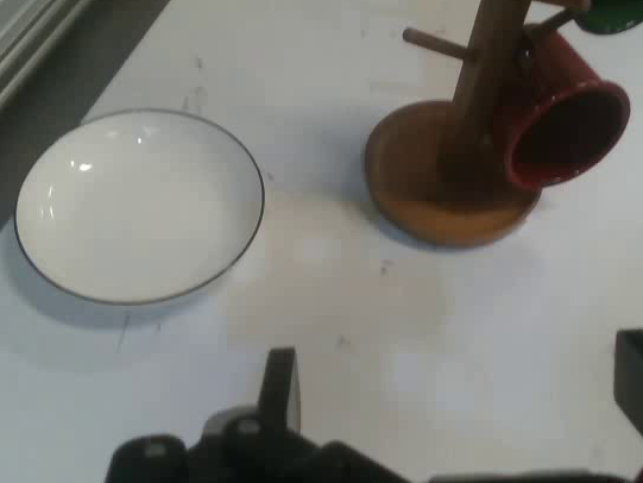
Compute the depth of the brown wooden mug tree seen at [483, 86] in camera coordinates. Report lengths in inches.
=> Close to 19.7in.
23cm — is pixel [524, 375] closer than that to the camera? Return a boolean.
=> False
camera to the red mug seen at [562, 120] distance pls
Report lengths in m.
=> The camera is 0.567m from the red mug seen at [562, 120].
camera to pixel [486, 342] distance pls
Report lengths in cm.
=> Around 52.8cm.
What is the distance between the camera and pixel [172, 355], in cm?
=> Depth: 50.6cm.
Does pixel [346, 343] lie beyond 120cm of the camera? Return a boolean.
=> False
